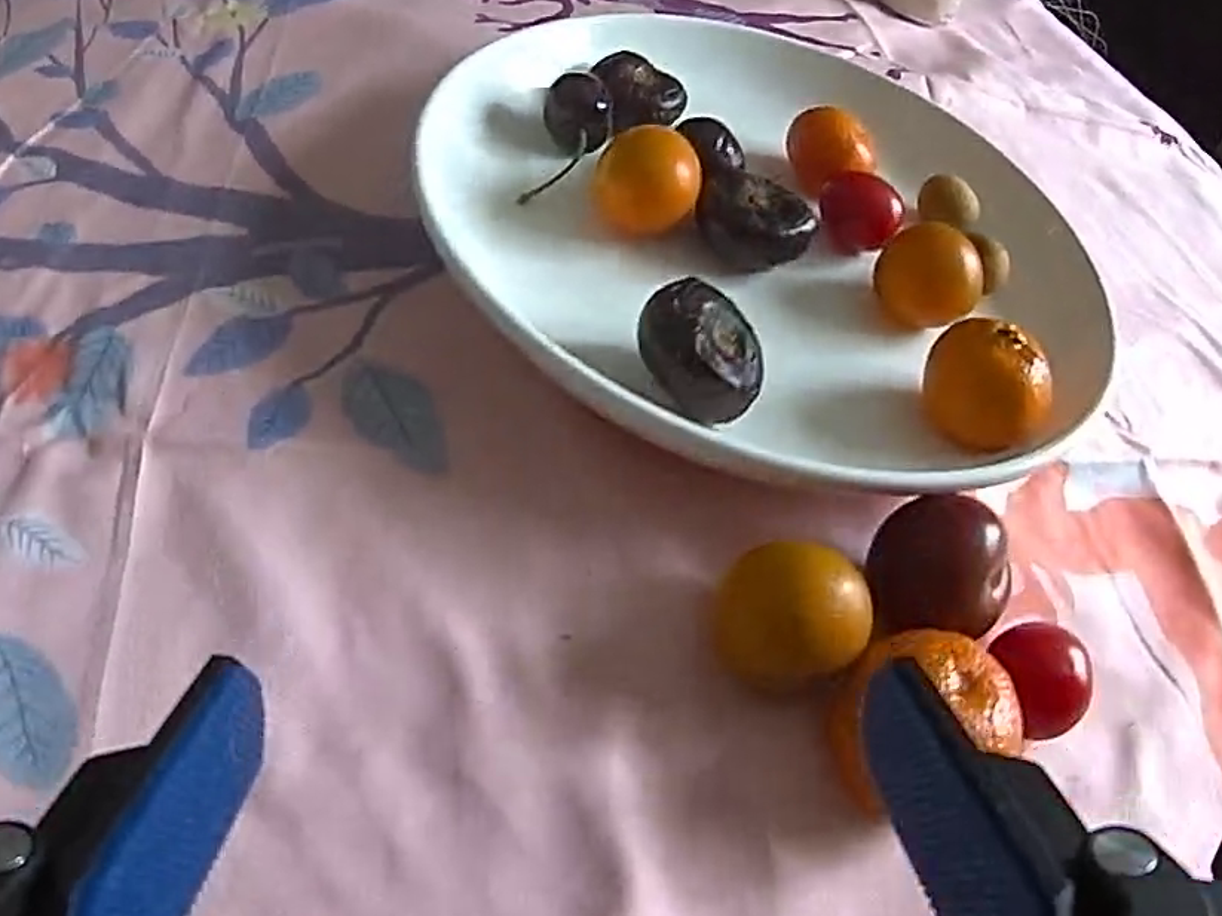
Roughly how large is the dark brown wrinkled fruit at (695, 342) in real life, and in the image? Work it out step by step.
Real span ≈ 4.1 cm
Edges: (659, 288), (743, 413)
Span in the image = √((743 − 659)² + (413 − 288)²) = 151 px
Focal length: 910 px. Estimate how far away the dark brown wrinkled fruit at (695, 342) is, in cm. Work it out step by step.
Depth = focal length × real span ÷ span in the image = 910 × 4.1 ÷ 151 = 24.7 cm
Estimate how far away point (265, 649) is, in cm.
19.8
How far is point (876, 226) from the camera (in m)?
0.309
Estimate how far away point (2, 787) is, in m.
0.162
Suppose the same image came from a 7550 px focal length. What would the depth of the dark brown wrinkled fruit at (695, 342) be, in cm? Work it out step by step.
Depth = focal length × real span ÷ span in the image = 7550 × 4.1 ÷ 151 = 205.0 cm
